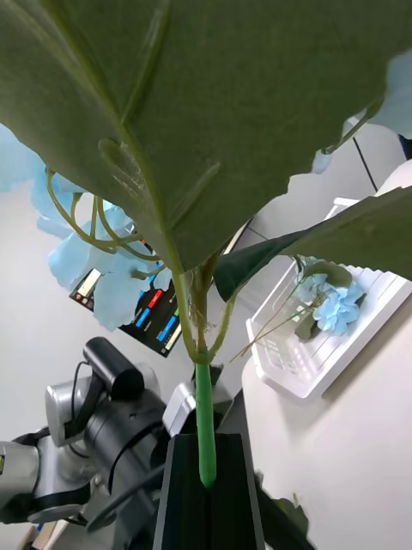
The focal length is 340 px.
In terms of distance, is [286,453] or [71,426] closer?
[71,426]

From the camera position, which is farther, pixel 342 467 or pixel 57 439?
pixel 342 467

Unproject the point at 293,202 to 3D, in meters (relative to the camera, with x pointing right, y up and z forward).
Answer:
(0.619, 0.499, 2.282)

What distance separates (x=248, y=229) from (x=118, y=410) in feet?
6.765

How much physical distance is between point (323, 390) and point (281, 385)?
0.073 meters

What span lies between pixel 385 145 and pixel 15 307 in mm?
2688

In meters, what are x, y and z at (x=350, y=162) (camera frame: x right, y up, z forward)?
(0.992, 0.755, 2.233)

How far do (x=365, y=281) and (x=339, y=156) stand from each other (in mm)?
1822

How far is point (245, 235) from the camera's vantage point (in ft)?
7.555

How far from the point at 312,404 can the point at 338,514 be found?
7.88 inches

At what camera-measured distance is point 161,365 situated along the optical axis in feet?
8.325

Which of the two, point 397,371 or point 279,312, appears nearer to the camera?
point 397,371

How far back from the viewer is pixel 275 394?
771mm

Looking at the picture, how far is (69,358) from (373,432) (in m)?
2.211

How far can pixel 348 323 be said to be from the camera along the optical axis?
25.63 inches

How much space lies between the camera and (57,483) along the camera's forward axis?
16.11 inches

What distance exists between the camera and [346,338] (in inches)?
25.02

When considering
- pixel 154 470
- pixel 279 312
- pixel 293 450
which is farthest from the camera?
pixel 279 312

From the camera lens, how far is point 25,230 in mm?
2191

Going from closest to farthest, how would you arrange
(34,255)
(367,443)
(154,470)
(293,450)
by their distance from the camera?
(154,470)
(367,443)
(293,450)
(34,255)

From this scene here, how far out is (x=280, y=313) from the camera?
828mm

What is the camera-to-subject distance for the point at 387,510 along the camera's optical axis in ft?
1.303

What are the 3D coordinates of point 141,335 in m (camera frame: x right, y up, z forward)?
(-0.346, -0.340, 1.933)
